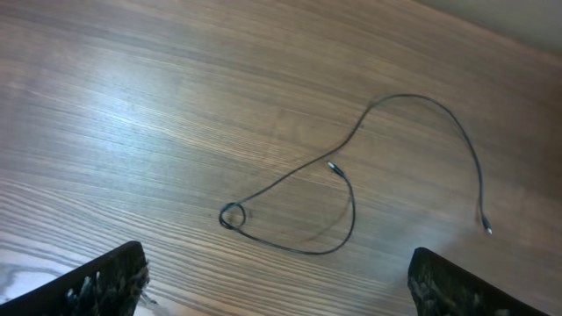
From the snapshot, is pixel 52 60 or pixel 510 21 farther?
pixel 510 21

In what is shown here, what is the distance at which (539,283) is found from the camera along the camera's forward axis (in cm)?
50.8

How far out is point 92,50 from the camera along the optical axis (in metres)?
0.436

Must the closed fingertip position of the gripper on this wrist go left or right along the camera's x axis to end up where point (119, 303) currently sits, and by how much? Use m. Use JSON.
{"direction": "left", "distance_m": 0.046}

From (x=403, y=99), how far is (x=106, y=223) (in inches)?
20.59

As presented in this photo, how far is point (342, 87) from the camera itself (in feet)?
1.615

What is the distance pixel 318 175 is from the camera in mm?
469

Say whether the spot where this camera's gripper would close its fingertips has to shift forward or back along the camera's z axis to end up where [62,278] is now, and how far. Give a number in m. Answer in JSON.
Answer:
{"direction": "back", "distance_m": 0.029}

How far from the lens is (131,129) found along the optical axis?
0.432 meters

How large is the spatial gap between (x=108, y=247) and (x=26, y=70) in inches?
11.40

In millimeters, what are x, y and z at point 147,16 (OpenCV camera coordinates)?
(-217, -230, 454)

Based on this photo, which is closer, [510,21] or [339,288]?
[339,288]

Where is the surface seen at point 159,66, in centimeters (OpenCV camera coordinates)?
(-19.4, -14.7, 44.9)

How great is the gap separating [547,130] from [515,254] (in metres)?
0.249

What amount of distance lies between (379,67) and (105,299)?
52.5 cm

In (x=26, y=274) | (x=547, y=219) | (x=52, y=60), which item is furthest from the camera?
(x=547, y=219)

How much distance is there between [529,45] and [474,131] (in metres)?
0.226

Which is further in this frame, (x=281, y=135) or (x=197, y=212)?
(x=281, y=135)

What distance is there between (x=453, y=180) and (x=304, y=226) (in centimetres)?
28.4

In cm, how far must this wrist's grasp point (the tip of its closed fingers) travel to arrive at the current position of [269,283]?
37.8

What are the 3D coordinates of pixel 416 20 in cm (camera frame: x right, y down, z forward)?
(25.3, -25.9, 52.9)

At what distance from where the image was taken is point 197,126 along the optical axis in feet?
1.468

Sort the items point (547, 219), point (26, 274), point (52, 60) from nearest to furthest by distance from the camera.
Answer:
point (26, 274) < point (52, 60) < point (547, 219)

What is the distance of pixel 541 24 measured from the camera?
520 mm

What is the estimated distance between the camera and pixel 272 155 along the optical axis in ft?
1.513

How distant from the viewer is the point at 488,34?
21.63 inches

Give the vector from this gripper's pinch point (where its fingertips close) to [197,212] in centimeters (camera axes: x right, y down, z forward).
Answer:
(-12.8, 4.9, 33.8)
